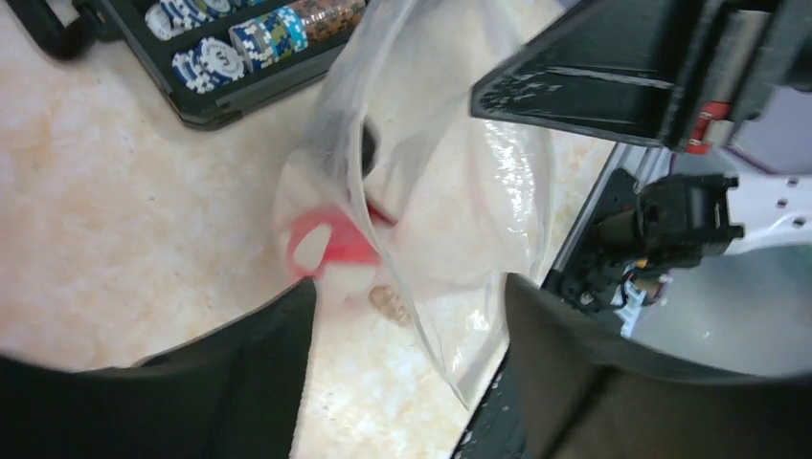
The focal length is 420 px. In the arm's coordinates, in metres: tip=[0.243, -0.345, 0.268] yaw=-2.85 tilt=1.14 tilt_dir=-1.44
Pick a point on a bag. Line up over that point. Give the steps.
Bag: pixel (438, 206)
Going straight down, the gripper lands at: (324, 312)
Offset right in the picture: about 0.029 m
Offset up in the picture: about 0.045 m
Picture right, in the arm's axes = (cos(yaw), sin(yaw)) = (cos(-2.85), sin(-2.85)) = (-0.958, -0.287)
Picture up, in the arm's axes = (-sin(yaw), cos(yaw)) = (0.287, -0.958)
Move = offset right * picture right + offset up * picture up = 0.029 * (-0.958, -0.287) + 0.045 * (0.287, -0.958) = (-0.015, -0.051) m
New position = tip + move = (0.243, -0.345) + (-0.015, -0.051) = (0.228, -0.396) m
Distance to move = sqrt((-0.015)^2 + (-0.051)^2) = 0.053 m
Lined up already (within 0.02 m)? 0.053 >= 0.02, so no
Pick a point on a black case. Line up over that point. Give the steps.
Black case: pixel (108, 21)
Going straight down, the gripper lands at: (324, 312)
Offset right in the picture: about -0.185 m
Offset up in the picture: about 0.217 m
Picture right, in the arm's axes = (cos(yaw), sin(yaw)) = (cos(-2.85), sin(-2.85)) = (-0.958, -0.287)
Picture up, in the arm's axes = (-sin(yaw), cos(yaw)) = (0.287, -0.958)
Move = offset right * picture right + offset up * picture up = -0.185 * (-0.958, -0.287) + 0.217 * (0.287, -0.958) = (0.240, -0.155) m
New position = tip + move = (0.243, -0.345) + (0.240, -0.155) = (0.483, -0.500) m
Distance to move = sqrt(0.240^2 + (-0.155)^2) = 0.286 m
Lined up already (within 0.02 m)? 0.286 >= 0.02, so no
